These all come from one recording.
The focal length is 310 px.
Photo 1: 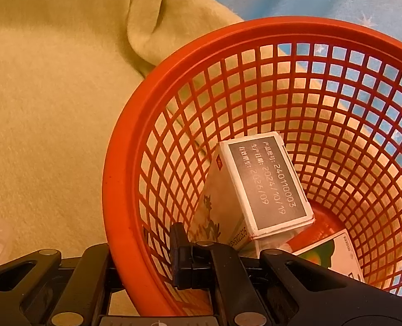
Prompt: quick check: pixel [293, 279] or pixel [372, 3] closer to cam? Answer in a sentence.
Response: It's pixel [293, 279].

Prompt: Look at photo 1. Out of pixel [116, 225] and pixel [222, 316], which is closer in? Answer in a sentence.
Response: The nearer one is pixel [222, 316].

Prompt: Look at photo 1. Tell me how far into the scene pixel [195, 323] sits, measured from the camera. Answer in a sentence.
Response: The camera is 5.7 cm from pixel [195, 323].

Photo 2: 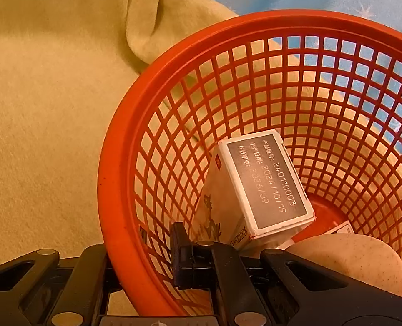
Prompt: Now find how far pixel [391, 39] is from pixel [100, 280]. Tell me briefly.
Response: roughly 15.4 cm

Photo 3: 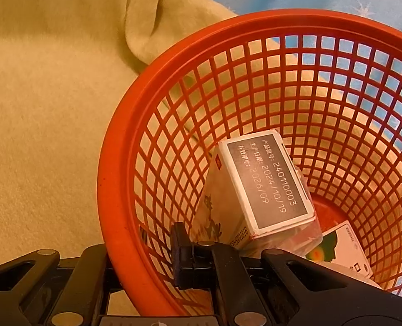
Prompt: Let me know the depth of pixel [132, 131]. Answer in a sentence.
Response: Pixel [132, 131] sits about 10.6 cm away.

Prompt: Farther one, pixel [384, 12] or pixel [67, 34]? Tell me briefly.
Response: Probably pixel [67, 34].

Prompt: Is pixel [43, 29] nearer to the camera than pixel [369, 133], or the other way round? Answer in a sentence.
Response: I'd say pixel [369, 133].

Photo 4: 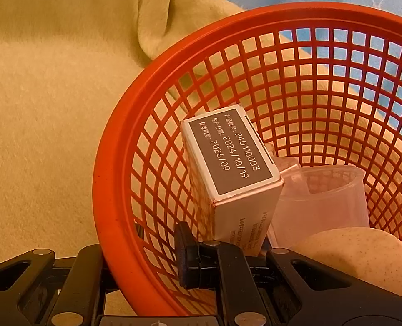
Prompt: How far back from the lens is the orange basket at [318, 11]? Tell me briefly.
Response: 14.6 cm from the camera.

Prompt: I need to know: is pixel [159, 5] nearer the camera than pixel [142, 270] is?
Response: no

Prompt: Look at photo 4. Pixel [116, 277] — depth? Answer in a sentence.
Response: I'd estimate 8.3 cm.

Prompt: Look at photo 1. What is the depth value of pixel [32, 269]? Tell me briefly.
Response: Around 7.1 cm.

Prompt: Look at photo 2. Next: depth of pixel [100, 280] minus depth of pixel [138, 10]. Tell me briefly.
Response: Close to -30.2 cm.

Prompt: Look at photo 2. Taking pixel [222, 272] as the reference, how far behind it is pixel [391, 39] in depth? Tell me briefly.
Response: Something like 4.4 cm.

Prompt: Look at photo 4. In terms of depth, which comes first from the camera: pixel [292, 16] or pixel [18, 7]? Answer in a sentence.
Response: Pixel [292, 16] is the nearer one.

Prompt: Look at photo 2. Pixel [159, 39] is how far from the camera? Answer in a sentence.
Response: I'd estimate 36.1 cm.

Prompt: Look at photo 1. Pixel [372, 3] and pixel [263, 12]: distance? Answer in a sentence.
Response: I get 20.4 cm.

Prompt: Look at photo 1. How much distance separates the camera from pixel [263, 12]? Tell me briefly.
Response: 48.6 cm or so.

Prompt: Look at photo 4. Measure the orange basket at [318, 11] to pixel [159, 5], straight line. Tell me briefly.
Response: Somewhere around 39.1 cm.

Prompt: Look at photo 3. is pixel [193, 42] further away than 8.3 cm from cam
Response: yes

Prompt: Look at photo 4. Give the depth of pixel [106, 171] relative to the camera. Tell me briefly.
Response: Looks like 10.8 cm.

